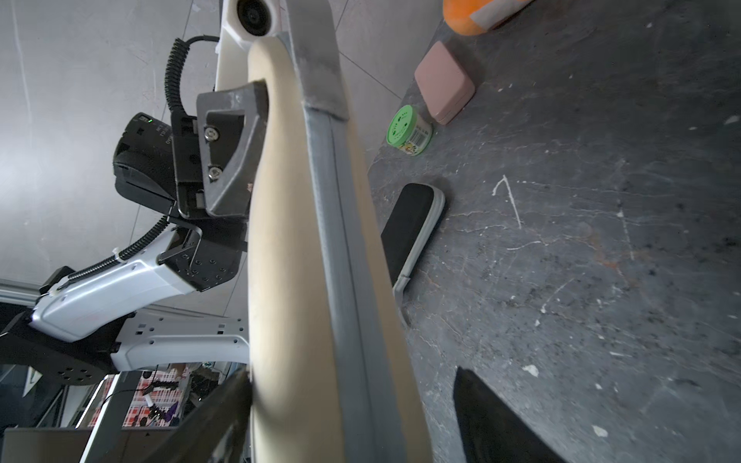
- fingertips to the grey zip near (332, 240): 2.0 in
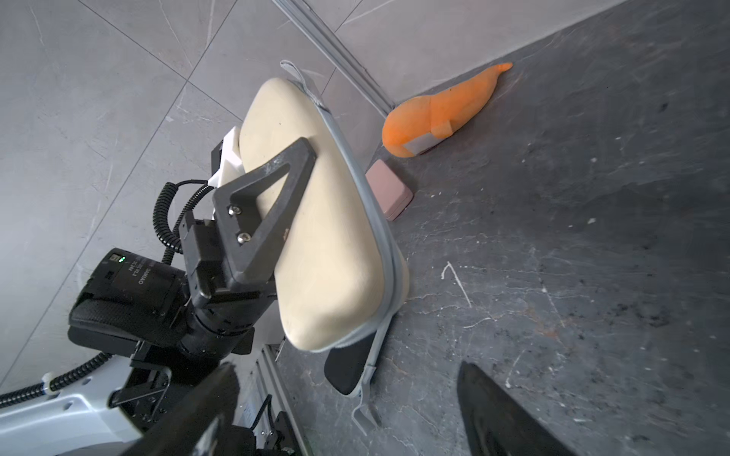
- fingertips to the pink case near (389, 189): 17.0 in
